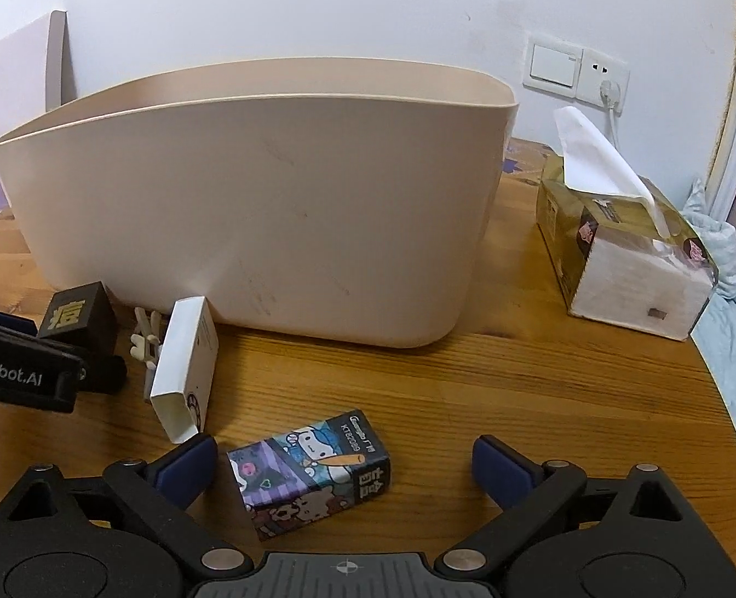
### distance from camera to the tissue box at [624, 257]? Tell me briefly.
The camera is 196 mm from the tissue box at [624, 257].

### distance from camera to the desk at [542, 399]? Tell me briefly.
The camera is 176 mm from the desk at [542, 399].

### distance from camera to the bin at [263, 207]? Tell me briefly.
The camera is 142 mm from the bin at [263, 207].

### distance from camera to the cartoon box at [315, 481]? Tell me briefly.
The camera is 117 mm from the cartoon box at [315, 481].

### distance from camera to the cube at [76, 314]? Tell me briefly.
The camera is 163 mm from the cube at [76, 314].

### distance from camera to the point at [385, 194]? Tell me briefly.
The camera is 134 mm from the point at [385, 194].

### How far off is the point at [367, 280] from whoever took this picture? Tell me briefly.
It's 160 mm away.

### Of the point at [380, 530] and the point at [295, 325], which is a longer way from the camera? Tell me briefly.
That's the point at [295, 325].

